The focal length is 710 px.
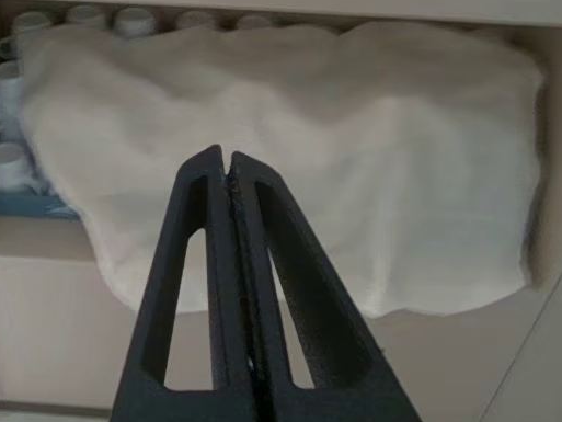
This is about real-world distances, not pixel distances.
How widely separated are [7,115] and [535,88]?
0.724 metres

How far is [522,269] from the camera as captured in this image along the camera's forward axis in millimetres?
1013

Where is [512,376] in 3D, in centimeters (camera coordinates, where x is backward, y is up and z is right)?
(-114.2, -24.7, 33.9)

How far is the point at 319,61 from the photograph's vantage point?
39.20 inches

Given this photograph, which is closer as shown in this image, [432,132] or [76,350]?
[432,132]

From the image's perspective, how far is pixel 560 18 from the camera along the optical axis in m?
0.738

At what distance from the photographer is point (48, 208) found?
989 mm

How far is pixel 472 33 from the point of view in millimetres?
1052

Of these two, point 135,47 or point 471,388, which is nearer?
point 135,47

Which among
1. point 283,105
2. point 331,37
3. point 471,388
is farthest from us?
point 471,388

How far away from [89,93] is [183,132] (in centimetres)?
13.9

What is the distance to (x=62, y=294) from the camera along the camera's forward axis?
0.985 metres

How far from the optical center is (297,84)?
0.945 meters

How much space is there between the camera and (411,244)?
3.229 ft

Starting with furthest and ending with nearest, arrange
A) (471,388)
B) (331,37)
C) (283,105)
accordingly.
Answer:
(471,388), (331,37), (283,105)

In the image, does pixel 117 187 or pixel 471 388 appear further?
pixel 471 388

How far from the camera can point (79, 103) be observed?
0.932 metres

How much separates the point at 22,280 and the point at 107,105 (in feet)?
0.897

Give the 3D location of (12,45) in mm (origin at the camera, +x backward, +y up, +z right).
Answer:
(-1002, 244, -394)

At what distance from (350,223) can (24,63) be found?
1.629 feet

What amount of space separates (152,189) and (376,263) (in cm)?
31.2

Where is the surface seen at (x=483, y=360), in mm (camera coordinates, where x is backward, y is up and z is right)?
(-1110, -218, 290)

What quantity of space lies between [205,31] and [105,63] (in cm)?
15.7
